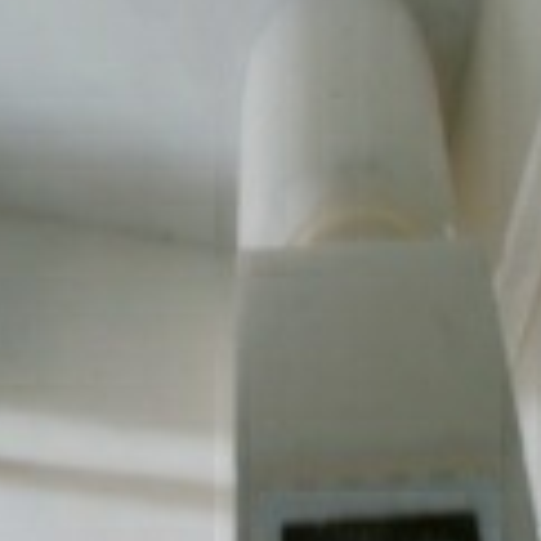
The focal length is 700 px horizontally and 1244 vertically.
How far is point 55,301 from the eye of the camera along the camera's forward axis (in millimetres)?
115

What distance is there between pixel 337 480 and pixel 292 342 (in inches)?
0.41

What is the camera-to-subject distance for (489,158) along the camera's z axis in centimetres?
10.3

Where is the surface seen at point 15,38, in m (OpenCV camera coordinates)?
(-0.038, -0.019, 0.110)

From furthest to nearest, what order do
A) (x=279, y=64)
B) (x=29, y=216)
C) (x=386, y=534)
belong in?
1. (x=29, y=216)
2. (x=279, y=64)
3. (x=386, y=534)

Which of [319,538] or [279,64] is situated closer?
[319,538]

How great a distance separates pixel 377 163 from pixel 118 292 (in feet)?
0.161

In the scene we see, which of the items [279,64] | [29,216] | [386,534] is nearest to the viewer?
[386,534]

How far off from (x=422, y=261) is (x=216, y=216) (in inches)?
2.05

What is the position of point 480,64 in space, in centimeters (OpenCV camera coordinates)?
(3.2, -1.8, 10.7)

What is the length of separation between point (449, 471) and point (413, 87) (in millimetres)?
40

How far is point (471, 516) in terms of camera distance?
0.209 feet

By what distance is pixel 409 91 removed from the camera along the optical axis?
0.096 m

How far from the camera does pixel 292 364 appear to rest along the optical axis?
7.2cm

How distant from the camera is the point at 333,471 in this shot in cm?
6.7

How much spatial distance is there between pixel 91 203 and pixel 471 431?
0.074 m

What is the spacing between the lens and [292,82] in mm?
97

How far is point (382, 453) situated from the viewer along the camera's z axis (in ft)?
0.222

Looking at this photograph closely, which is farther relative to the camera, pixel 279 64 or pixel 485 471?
pixel 279 64

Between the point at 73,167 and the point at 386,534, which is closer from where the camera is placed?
the point at 386,534

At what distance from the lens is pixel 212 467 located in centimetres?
11.1

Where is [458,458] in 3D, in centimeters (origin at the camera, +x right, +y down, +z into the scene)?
(1.8, 1.0, 6.7)
